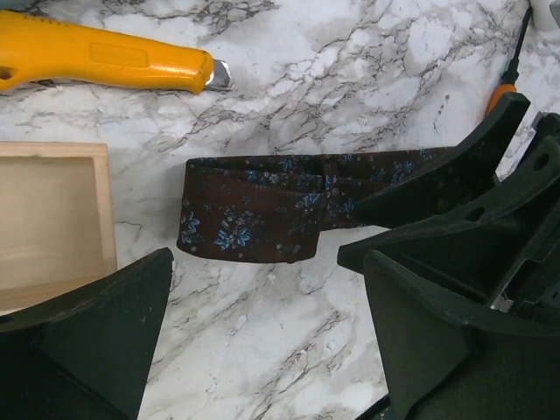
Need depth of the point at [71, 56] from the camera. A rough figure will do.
18 centimeters
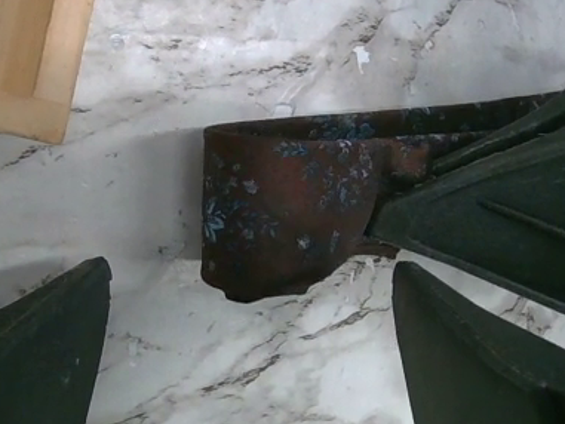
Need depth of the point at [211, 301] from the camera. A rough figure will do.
18 centimeters
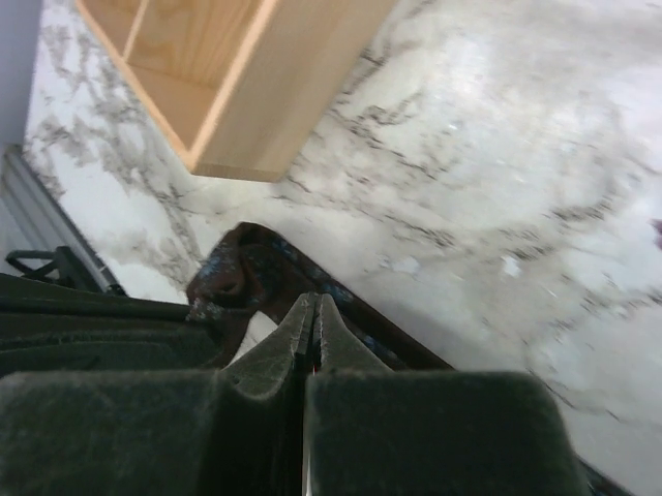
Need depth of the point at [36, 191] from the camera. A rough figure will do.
43 centimeters
